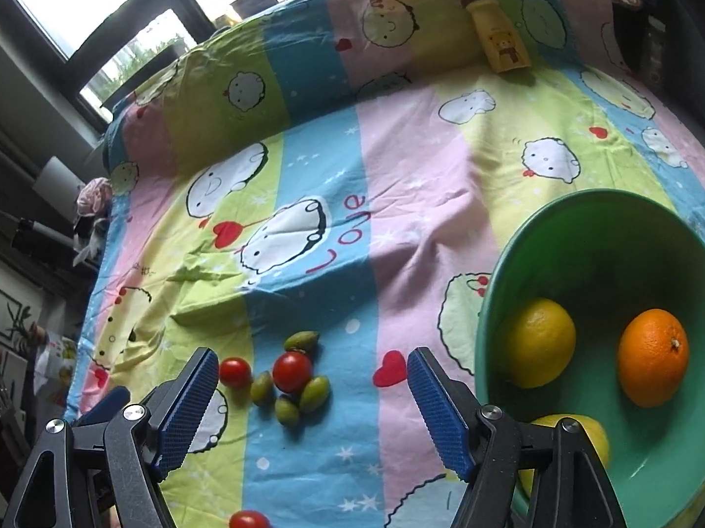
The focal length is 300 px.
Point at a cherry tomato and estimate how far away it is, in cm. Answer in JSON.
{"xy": [293, 365], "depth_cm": 22.2}
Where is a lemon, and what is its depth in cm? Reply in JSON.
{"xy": [542, 332], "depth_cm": 12.9}
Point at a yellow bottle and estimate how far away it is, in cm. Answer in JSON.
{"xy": [501, 41], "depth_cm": 27.6}
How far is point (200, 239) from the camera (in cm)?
37.0
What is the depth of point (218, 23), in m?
0.84
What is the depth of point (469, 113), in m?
0.30
